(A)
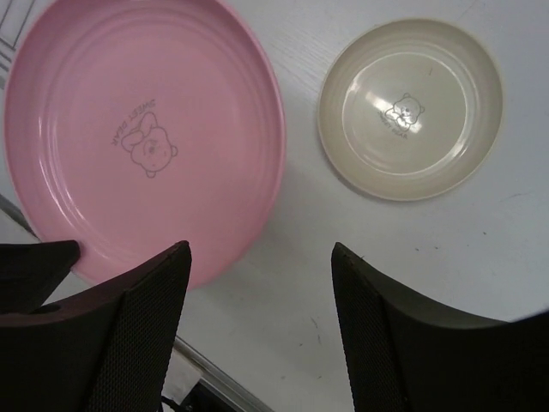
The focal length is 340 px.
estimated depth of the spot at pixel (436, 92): 15.1in
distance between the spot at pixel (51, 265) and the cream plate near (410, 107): 15.1in
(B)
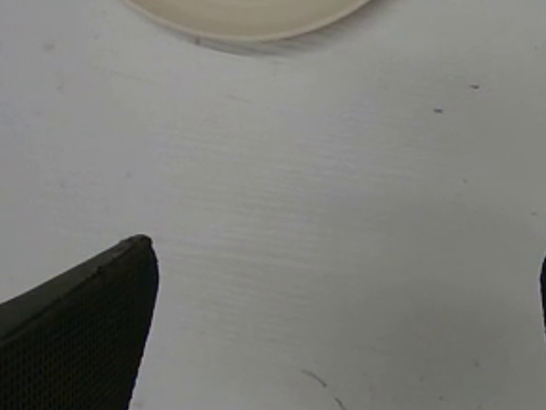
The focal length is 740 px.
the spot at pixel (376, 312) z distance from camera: 15.8in
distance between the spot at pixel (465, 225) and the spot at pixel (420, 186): 1.3in
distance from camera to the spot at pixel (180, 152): 15.7in
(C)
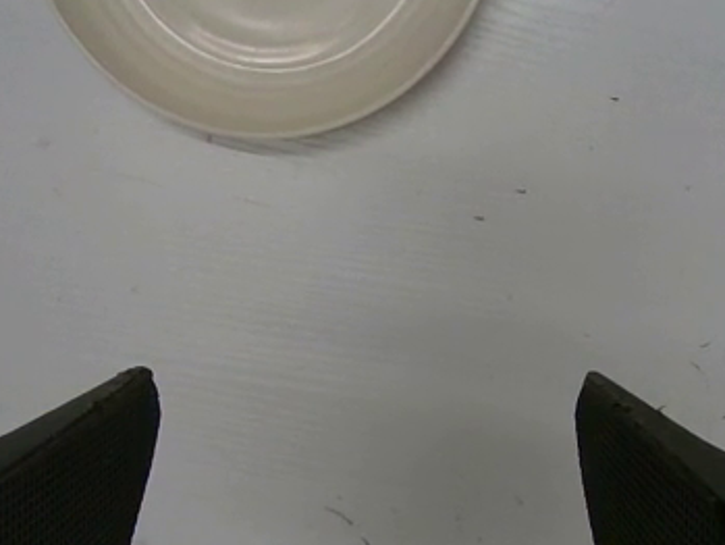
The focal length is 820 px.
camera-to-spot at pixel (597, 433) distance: 5.1in
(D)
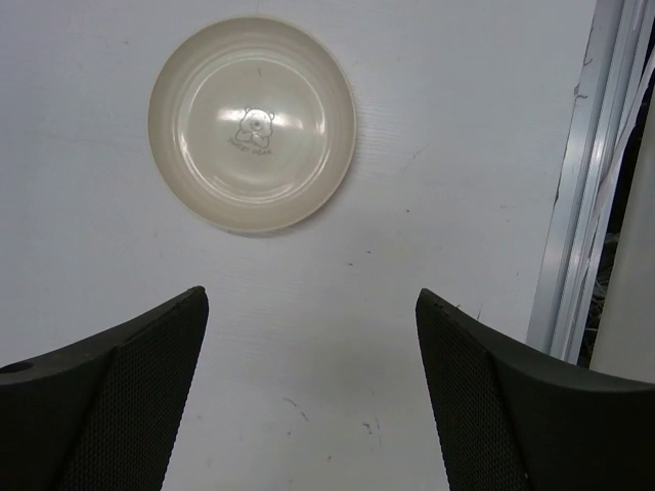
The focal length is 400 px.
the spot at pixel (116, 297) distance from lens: 16.7in
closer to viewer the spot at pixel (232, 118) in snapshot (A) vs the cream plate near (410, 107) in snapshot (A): the spot at pixel (232, 118) in snapshot (A)
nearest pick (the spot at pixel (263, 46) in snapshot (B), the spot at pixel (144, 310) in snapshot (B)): the spot at pixel (144, 310) in snapshot (B)
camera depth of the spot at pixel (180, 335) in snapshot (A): 19.0in
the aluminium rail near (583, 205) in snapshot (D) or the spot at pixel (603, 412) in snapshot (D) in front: the spot at pixel (603, 412) in snapshot (D)
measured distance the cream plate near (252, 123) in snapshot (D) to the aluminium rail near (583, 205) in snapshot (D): 13.6in
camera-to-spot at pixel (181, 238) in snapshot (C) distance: 15.2in
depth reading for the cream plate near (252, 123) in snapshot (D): 15.6in
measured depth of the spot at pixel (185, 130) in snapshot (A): 8.7in
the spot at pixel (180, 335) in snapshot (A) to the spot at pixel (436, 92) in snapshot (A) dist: 18.2in
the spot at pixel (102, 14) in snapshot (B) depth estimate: 15.3in
